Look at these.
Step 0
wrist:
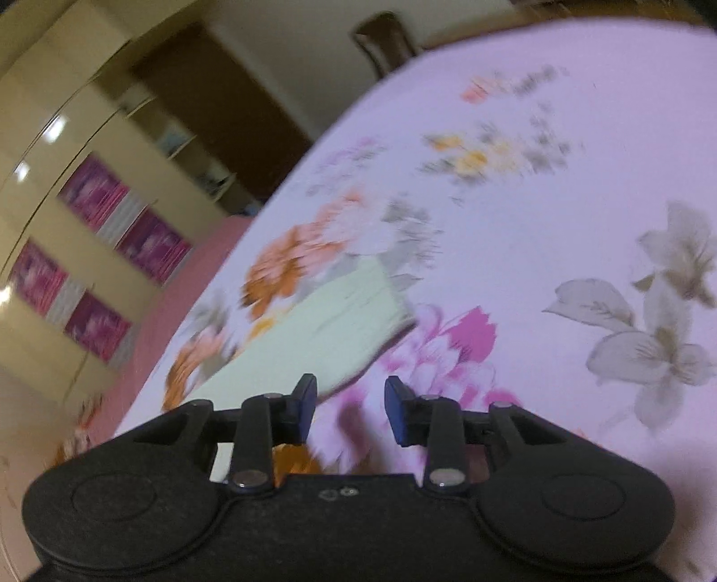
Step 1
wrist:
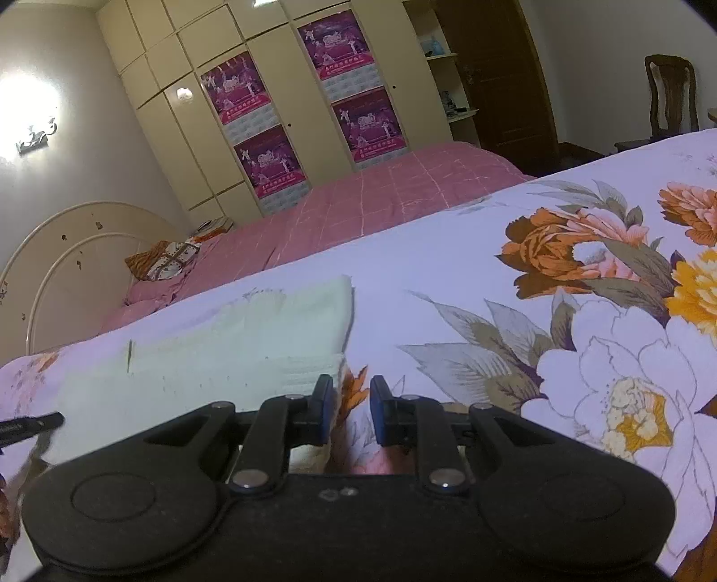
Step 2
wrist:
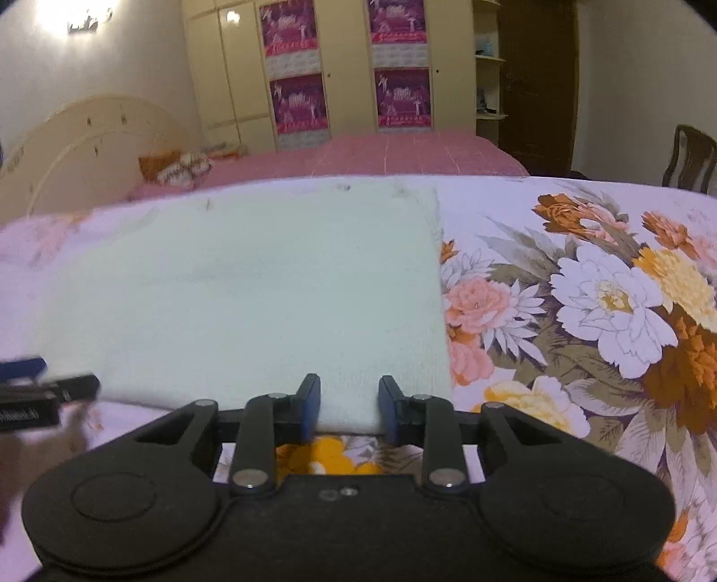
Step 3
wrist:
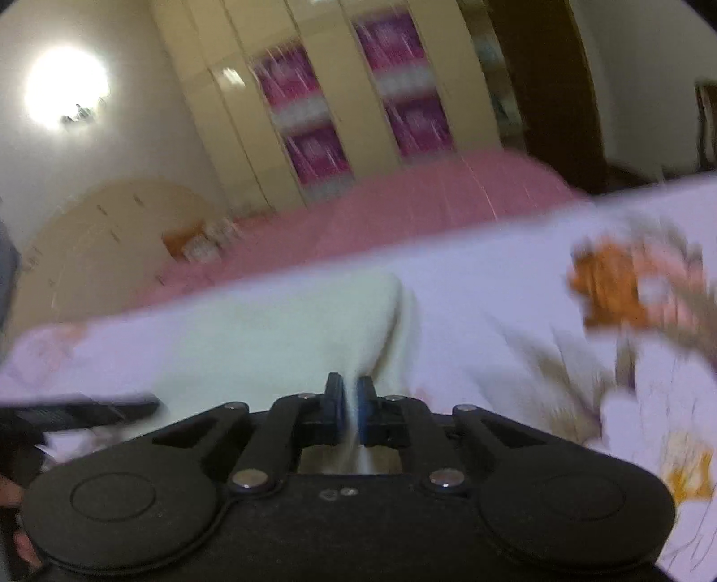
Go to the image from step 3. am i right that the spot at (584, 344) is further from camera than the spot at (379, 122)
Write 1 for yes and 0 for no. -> 0
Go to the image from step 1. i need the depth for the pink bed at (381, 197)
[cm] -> Somewhere near 126.6 centimeters.
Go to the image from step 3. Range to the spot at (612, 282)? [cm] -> Approximately 18.6 centimeters.
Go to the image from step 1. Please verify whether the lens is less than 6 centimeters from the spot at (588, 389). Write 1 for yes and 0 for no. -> 0
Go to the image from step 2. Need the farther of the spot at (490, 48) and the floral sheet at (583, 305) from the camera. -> The spot at (490, 48) is the more distant one.
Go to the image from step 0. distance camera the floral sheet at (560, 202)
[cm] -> Estimated at 14.8 centimeters.
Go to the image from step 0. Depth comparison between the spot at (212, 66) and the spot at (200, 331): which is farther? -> The farther one is the spot at (212, 66).
